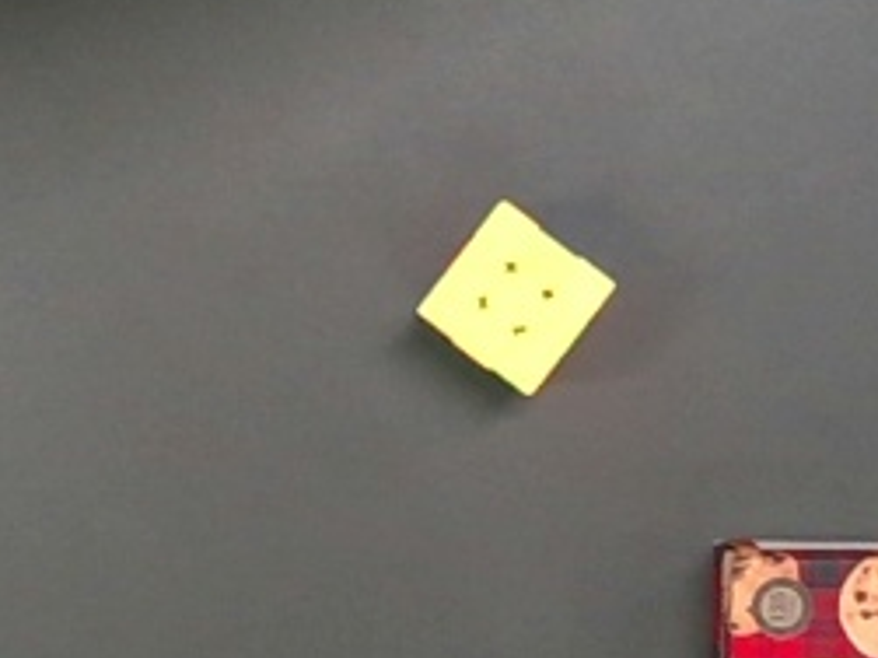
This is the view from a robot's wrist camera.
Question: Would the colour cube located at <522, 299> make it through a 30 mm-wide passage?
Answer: no

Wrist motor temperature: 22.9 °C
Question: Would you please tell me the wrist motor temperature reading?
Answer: 22.9 °C

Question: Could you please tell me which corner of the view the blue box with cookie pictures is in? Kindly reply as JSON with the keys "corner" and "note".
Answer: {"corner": "bottom right", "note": "The box is mainly red, not blue."}

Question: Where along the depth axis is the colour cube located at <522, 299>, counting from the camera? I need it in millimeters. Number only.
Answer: 536

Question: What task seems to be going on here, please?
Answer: Possibly approaching a cube to pick it up

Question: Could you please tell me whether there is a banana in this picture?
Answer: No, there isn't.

